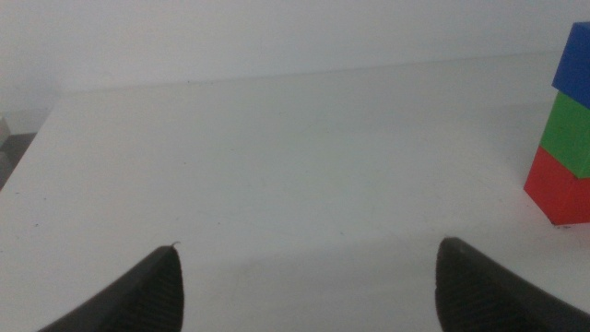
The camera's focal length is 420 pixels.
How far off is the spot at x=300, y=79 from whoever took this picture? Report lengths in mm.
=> 597 mm
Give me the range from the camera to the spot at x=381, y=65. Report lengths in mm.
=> 643 mm
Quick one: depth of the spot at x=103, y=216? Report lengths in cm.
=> 36.2 cm
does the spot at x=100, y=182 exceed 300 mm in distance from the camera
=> Yep
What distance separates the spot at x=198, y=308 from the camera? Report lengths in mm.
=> 281 mm
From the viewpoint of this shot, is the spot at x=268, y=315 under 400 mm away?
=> Yep
